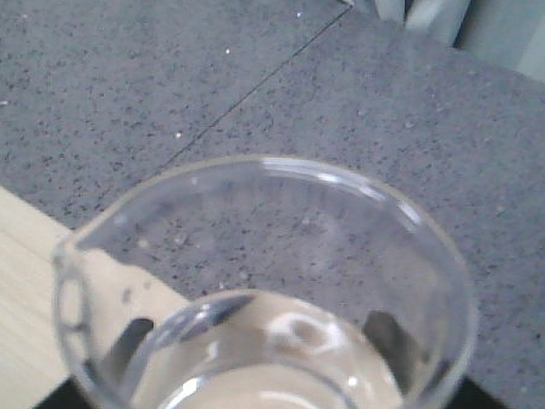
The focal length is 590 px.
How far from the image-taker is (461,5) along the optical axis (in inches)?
17.45

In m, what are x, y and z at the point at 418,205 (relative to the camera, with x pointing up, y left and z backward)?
(-0.001, -0.078, -0.320)

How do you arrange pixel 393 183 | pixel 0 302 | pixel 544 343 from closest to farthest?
pixel 0 302
pixel 544 343
pixel 393 183

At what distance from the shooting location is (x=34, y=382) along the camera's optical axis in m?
0.193

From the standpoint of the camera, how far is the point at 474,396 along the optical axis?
0.084 meters

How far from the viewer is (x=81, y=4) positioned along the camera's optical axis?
1.343 feet

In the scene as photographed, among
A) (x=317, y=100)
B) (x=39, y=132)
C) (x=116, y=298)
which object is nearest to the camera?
(x=116, y=298)

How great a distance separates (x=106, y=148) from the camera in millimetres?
307

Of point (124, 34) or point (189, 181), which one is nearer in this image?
point (189, 181)

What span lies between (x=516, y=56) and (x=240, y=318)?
1.476 ft

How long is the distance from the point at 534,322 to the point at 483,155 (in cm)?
12.2

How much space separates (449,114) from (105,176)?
0.226 m

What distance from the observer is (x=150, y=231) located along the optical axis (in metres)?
0.136

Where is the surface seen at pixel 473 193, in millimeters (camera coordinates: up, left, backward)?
(6, -112, -335)

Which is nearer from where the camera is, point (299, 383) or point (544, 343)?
point (299, 383)

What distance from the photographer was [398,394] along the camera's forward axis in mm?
91

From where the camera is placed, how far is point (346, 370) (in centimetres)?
8.3

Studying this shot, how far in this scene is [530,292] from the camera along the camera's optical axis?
11.33 inches

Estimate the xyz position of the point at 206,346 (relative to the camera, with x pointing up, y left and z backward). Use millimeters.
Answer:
(-21, 10, -88)

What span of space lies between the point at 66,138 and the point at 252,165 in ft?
0.675

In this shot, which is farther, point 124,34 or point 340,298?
point 124,34

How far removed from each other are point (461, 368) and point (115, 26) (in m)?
0.362

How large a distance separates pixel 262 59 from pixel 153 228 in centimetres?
28.4
